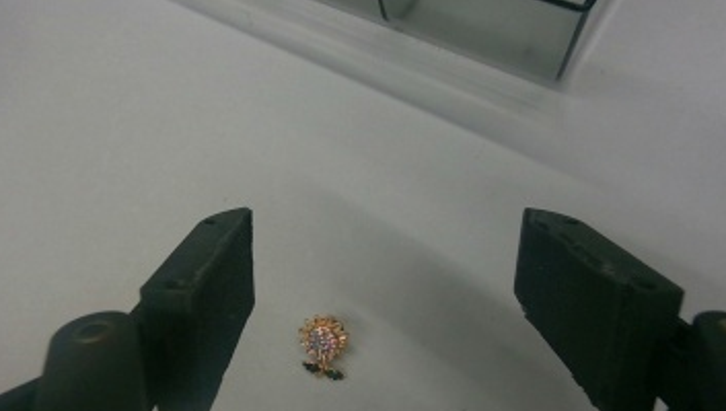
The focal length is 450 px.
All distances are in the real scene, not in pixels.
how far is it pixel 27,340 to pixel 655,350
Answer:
8 inches
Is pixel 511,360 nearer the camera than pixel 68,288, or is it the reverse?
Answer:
Pixel 511,360
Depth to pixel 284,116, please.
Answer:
7 inches
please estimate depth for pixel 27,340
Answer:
6 inches
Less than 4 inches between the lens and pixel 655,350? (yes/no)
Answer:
Yes
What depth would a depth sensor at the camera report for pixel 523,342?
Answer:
5 inches
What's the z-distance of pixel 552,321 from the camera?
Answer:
3 inches
